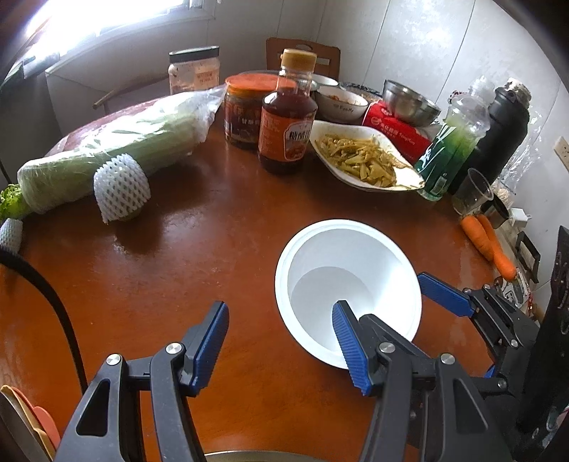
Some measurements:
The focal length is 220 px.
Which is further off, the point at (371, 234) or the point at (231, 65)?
the point at (231, 65)
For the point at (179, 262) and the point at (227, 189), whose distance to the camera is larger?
the point at (227, 189)
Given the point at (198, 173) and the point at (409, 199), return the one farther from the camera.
the point at (409, 199)
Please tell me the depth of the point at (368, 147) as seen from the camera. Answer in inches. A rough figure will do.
11 inches
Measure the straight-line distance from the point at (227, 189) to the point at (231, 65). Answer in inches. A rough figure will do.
44 inches
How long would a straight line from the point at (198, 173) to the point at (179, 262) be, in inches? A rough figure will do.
5 inches
